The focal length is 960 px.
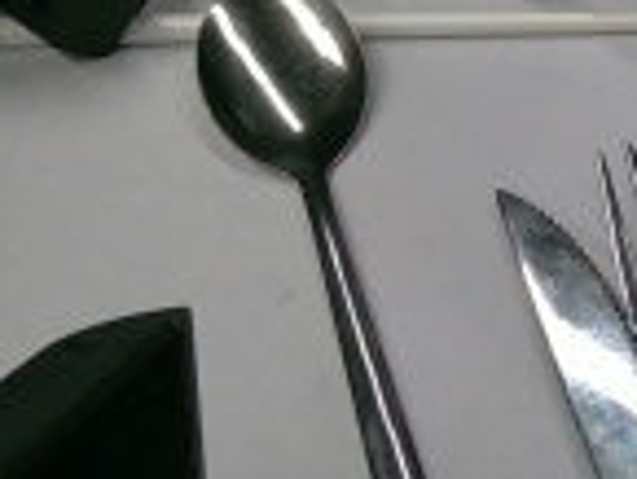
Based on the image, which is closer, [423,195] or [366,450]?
[366,450]

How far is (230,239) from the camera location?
0.199 m

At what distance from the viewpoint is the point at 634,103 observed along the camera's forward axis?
0.198 meters

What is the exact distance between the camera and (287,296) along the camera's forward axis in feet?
0.606

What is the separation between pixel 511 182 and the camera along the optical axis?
0.191 metres

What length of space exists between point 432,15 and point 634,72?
5.4 centimetres

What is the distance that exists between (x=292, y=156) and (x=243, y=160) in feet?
0.046

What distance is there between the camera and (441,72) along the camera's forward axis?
0.220m

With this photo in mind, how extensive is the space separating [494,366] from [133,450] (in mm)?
92

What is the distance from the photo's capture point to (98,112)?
9.45 inches

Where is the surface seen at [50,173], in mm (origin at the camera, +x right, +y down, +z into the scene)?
(-56, -14, 228)

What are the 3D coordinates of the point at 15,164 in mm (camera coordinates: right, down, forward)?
(-65, -16, 233)

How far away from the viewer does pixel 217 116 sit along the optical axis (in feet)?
0.708

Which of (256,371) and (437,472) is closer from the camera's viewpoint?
(437,472)

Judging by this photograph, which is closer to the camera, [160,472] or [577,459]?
[160,472]

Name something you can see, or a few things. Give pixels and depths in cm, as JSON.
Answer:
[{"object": "knife", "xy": [621, 406], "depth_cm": 14.7}]

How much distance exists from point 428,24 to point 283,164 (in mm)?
55

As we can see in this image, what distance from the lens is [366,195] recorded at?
0.199 metres
